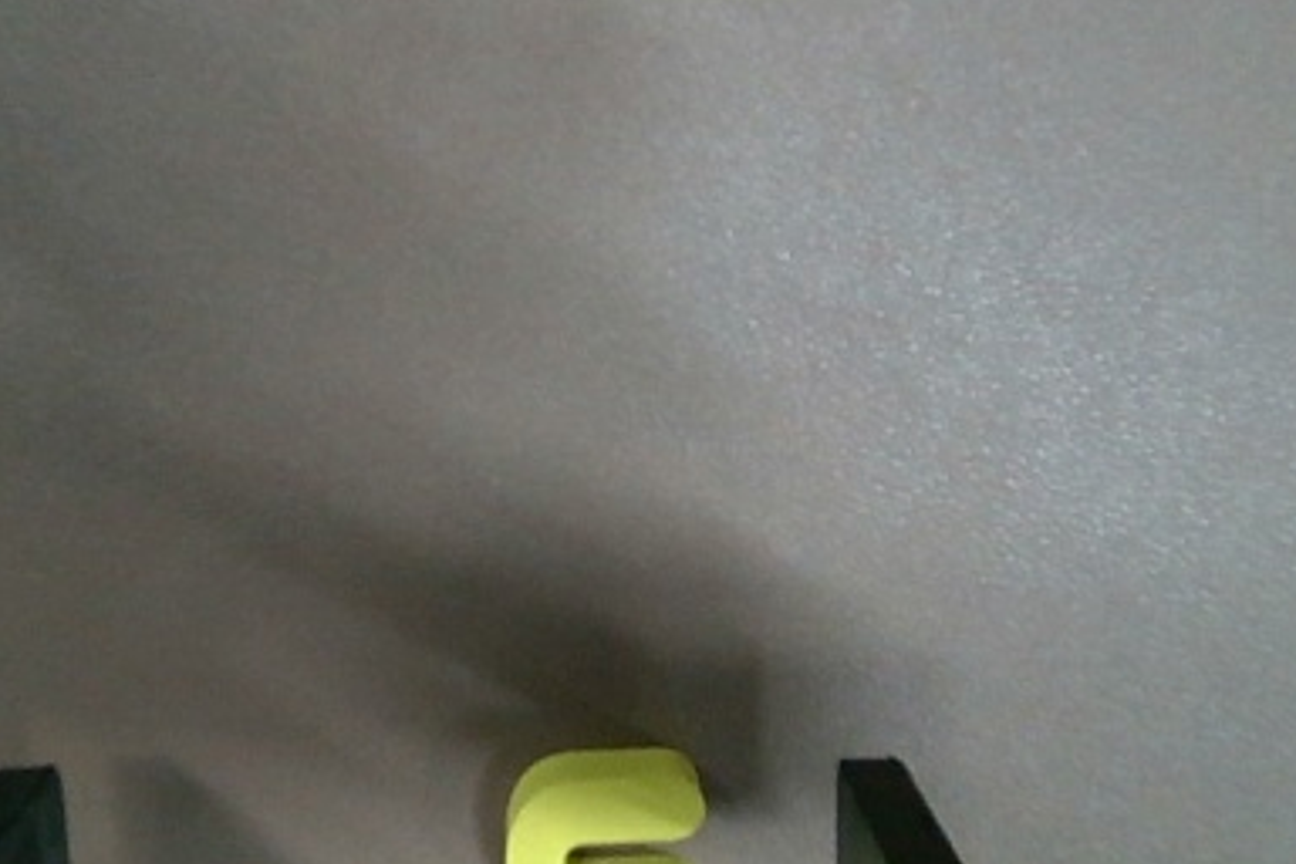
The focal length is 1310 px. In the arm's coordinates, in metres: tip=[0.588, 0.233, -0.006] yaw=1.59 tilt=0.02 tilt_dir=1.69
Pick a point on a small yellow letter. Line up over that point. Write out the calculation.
Small yellow letter: pixel (545, 858)
Spot straight below the gripper: (454, 781)
Offset right in the image: about 0.011 m
Offset up in the image: about -0.006 m
Image right, in the arm's axes = (cos(yaw), sin(yaw)) = (cos(1.59), sin(1.59)) = (-0.019, 1.000)
Image up, in the arm's axes = (-sin(yaw), cos(yaw)) = (-1.000, -0.019)
Move = offset right * image right + offset up * image up = 0.011 * (-0.019, 1.000) + (-0.006) * (-1.000, -0.019) = (0.006, 0.011) m
Target = tip + move = (0.588, 0.233) + (0.006, 0.011) = (0.594, 0.244) m
Distance to move = sqrt(0.006^2 + 0.011^2) = 0.013 m
Lined up before moving (within 0.02 m)? 0.013 < 0.02, so yes
